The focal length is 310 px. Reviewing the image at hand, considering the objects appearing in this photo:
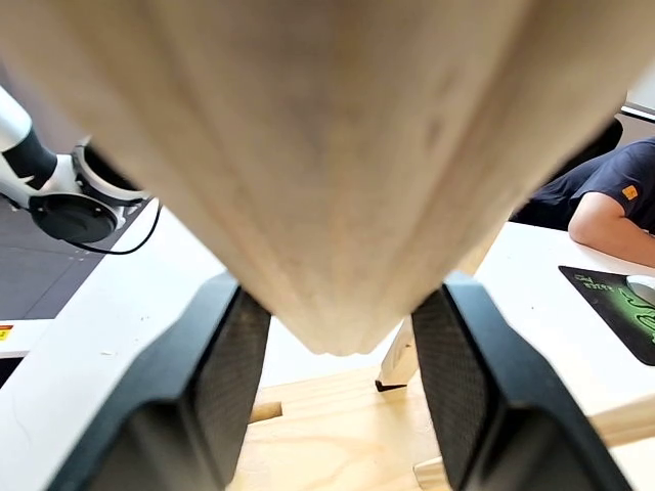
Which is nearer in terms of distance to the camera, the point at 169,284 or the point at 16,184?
the point at 16,184

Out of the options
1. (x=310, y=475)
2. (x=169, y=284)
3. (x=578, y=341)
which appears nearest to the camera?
(x=310, y=475)

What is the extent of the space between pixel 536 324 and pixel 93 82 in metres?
0.603

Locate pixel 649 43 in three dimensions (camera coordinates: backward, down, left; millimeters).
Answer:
(-40, -29, -42)

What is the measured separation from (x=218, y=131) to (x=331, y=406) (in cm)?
31.3

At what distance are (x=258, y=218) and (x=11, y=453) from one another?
1.148 feet

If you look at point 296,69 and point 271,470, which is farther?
point 271,470

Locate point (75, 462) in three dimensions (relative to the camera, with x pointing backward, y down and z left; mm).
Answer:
(-45, 30, 38)

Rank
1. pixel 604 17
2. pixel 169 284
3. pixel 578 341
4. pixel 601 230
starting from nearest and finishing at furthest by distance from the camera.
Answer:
pixel 604 17
pixel 169 284
pixel 578 341
pixel 601 230

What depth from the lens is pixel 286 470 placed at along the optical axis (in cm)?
26.4

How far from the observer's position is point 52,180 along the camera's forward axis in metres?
0.285

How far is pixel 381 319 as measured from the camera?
0.295 ft

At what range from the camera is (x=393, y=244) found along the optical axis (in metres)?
0.066

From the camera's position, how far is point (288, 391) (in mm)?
324

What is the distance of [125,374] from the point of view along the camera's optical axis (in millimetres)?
58

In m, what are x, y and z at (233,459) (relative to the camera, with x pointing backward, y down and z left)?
(-0.073, 0.047, 0.023)

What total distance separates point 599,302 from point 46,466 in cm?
82.4

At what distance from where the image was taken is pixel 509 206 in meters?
0.062

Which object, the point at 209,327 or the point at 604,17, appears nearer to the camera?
the point at 604,17

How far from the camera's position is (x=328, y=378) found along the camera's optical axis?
34.0cm

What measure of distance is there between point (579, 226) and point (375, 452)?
2.644ft

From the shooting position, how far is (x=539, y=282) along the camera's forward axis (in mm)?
606

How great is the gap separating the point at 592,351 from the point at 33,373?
71.9 cm
